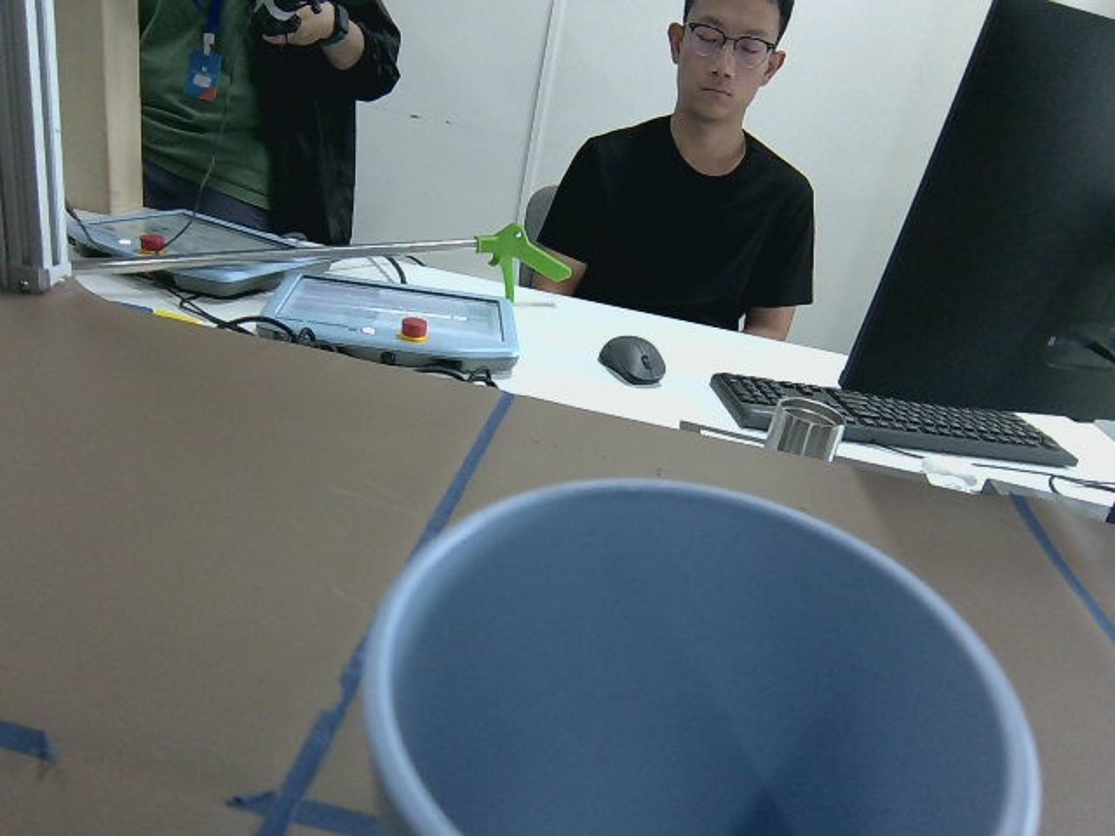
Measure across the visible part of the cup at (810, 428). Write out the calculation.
Physical span ~ 5.6 cm
Endpoints: (772, 420), (842, 435)
Apparent span = sqrt((842 - 772)**2 + (435 - 420)**2) = 72 px
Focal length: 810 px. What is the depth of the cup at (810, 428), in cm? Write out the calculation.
Distance from the camera = focal length * physical span / apparent span = 810 * 5.6 / 72 = 63.0 cm
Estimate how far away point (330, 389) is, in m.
0.590
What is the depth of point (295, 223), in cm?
161.7
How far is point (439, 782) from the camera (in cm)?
15.3
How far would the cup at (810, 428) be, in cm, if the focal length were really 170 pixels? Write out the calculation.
Distance from the camera = focal length * physical span / apparent span = 170 * 5.6 / 72 = 13.2 cm
